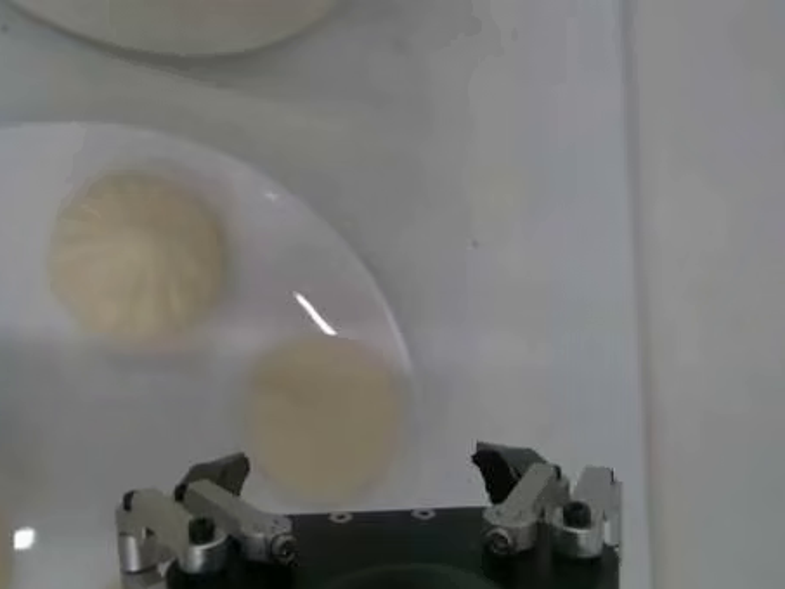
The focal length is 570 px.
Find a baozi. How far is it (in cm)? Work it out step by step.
Location: (139, 258)
Opposite edges: (54, 230), (224, 286)
Span in the image = √((224 - 54)² + (286 - 230)²) = 179 px
Physical span ≈ 8.4 cm
Distance = focal length × physical span / span in the image = 570 × 8.4 / 179 = 26.7 cm
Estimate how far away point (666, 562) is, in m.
0.414
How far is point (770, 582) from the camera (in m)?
0.432
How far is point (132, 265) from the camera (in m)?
0.280
